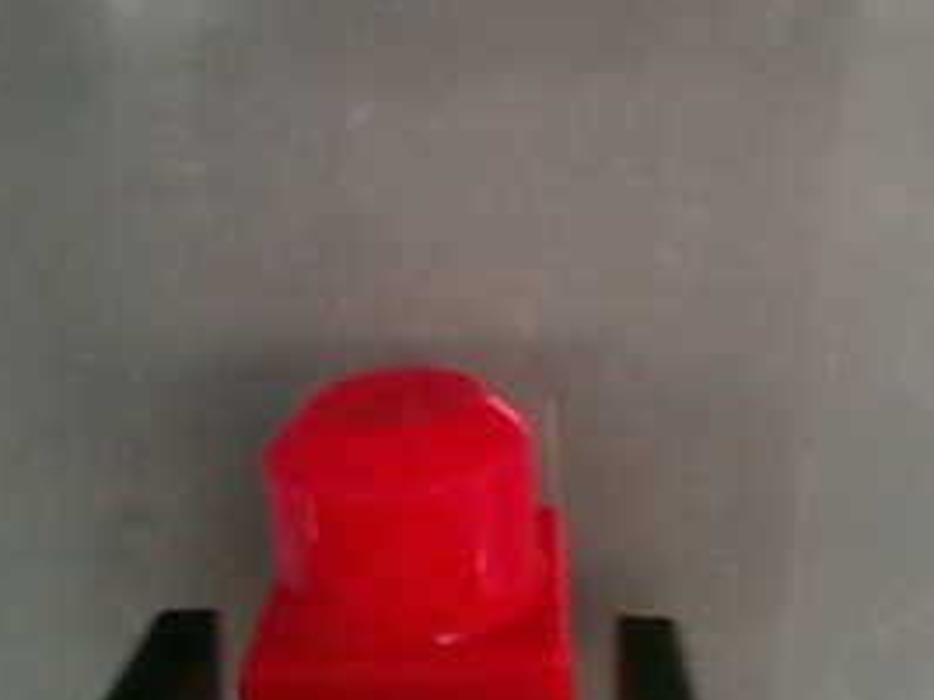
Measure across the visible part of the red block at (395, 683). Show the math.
Physical size ≈ 3.1 cm
Endpoints: (238, 691), (574, 675)
Apparent size = sqrt((574 - 238)^2 + (691 - 675)^2) = 336 px
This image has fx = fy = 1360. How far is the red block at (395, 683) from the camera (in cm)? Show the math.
Depth = focal length * physical size / apparent size = 1360 * 3.1 / 336 = 12.5 cm
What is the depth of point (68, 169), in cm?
14.6
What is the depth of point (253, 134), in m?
0.14
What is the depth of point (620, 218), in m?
0.15
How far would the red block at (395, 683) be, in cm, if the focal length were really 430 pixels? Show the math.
Depth = focal length * physical size / apparent size = 430 * 3.1 / 336 = 4.0 cm
